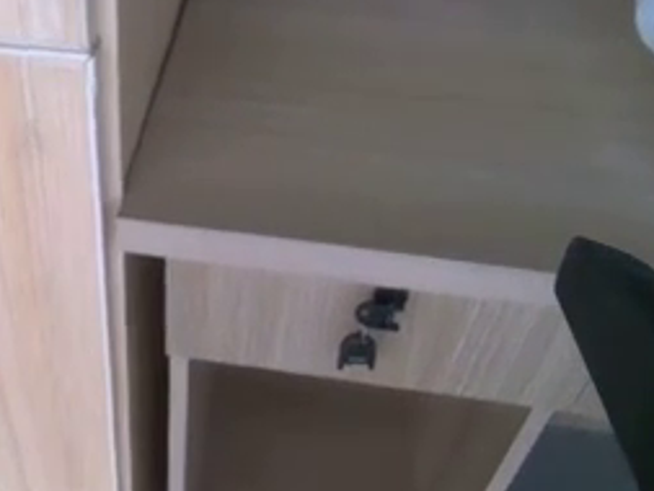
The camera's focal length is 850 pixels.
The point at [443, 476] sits 907 mm from the camera.
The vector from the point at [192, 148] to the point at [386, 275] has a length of 156 mm.
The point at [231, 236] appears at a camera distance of 524 mm.
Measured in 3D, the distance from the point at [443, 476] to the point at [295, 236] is 474 mm.
